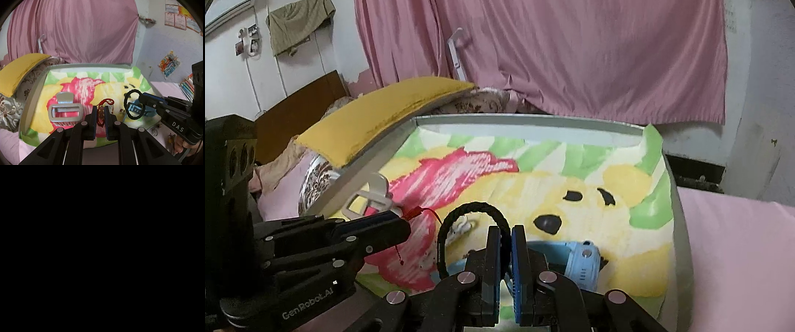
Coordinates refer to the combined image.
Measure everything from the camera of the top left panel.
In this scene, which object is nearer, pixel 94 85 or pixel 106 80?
pixel 94 85

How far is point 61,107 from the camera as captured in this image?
0.405ft

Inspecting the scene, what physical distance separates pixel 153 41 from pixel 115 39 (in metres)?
0.662

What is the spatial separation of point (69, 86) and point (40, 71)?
1.620 ft

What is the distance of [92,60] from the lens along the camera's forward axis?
1.242 meters

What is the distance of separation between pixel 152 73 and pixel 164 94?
1.042 meters

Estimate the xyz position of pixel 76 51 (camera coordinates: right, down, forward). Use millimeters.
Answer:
(-371, -581, 1082)

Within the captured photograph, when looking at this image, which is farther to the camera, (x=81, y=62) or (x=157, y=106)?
(x=81, y=62)

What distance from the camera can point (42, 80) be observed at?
19.0 cm

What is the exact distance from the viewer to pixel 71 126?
0.398 feet

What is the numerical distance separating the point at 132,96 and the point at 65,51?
3.990 ft

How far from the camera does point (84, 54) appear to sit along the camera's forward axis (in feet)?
3.763

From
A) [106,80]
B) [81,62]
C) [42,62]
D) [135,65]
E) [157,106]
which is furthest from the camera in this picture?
[135,65]

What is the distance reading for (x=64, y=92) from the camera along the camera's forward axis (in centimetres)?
12.6

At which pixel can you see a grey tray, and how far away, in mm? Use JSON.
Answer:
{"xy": [33, 91], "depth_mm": 138}

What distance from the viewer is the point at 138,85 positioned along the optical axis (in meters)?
0.263

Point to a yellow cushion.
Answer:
[19,71]

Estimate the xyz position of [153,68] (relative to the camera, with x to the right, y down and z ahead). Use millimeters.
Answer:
(868, -326, 1039)

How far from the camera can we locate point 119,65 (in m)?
0.311
